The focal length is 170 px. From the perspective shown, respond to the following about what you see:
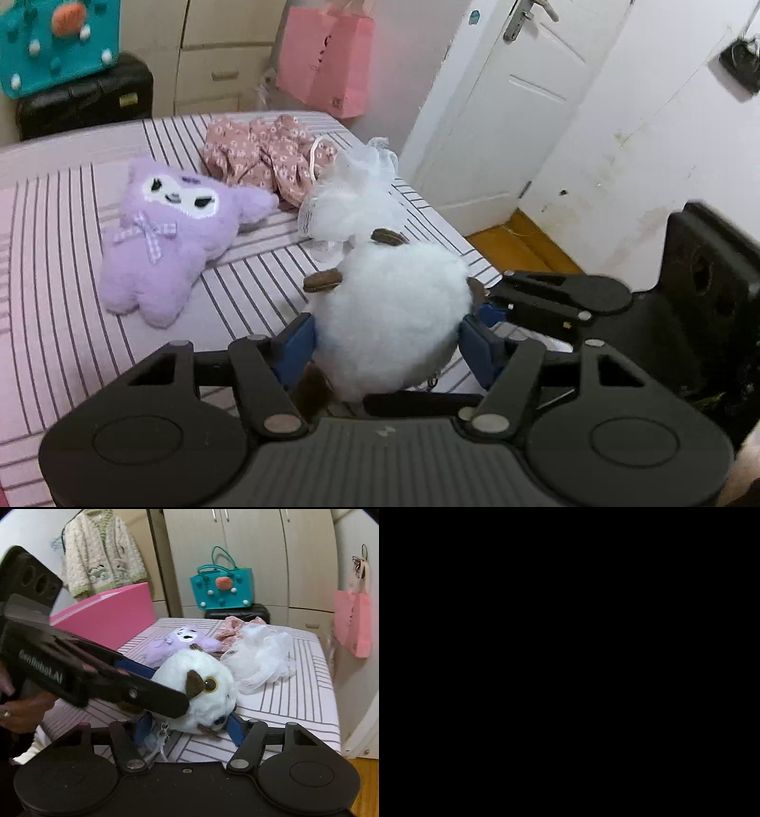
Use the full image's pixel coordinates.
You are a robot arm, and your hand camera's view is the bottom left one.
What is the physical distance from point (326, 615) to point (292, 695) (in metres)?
1.055

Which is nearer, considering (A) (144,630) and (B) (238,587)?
(A) (144,630)

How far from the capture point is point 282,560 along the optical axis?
0.732m

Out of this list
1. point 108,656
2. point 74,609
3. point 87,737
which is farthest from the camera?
point 74,609

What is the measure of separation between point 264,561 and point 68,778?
1102 mm

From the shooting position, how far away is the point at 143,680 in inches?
3.75

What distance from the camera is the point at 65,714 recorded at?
19.9cm

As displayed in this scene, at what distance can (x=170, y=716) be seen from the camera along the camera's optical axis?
105 mm

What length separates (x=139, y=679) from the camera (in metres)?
0.094

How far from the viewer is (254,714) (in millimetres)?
163

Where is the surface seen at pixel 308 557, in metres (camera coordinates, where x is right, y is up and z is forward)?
(0.690, 0.653, 0.650)

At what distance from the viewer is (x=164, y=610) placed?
1321 mm

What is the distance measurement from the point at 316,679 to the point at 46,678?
0.263m

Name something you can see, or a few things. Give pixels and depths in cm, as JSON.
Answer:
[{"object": "cream cardigan", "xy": [99, 559], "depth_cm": 81.3}, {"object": "pink box", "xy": [111, 618], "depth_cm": 31.5}, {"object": "teal bag", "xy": [222, 589], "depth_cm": 78.9}]

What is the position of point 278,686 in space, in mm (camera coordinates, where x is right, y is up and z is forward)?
(108, -15, 189)

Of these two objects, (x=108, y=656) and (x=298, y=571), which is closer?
(x=108, y=656)

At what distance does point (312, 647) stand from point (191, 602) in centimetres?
95.9

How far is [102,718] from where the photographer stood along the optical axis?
0.188 meters
